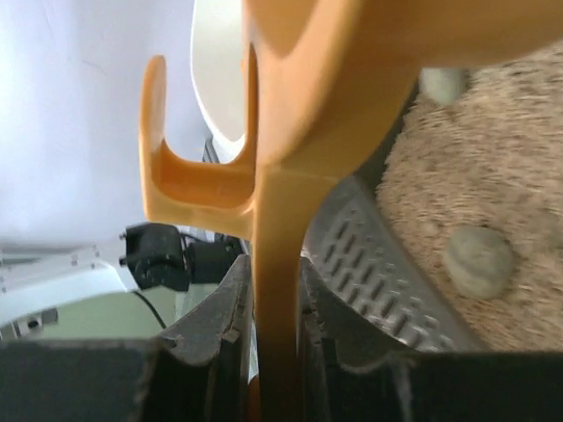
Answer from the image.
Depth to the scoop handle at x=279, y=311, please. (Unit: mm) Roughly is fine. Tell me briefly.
It's roughly 95 mm from the lens.
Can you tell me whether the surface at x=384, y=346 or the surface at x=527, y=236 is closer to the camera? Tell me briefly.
The surface at x=384, y=346, I think.
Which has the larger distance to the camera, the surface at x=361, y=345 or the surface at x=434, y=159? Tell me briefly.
The surface at x=434, y=159 is deeper.
